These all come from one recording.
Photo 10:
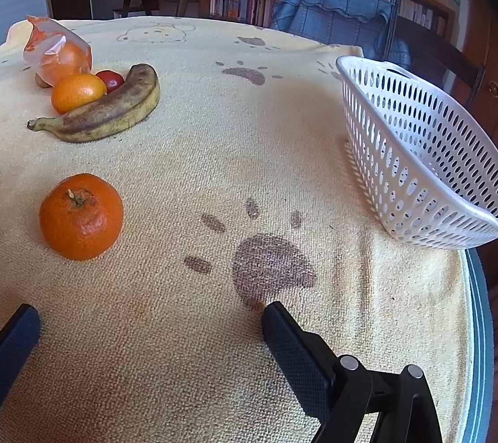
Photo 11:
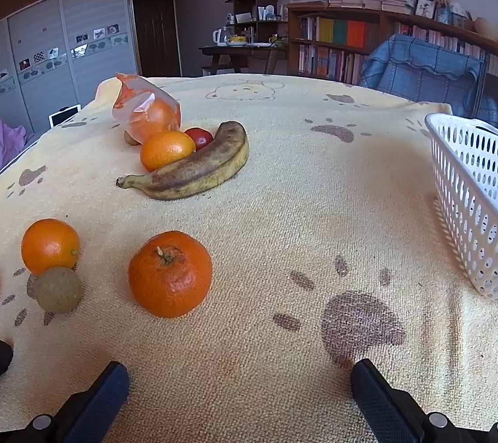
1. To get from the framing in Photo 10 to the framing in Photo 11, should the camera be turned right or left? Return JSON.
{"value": "left"}
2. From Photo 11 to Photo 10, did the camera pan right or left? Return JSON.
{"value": "right"}
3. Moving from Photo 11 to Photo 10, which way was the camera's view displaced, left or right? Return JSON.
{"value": "right"}
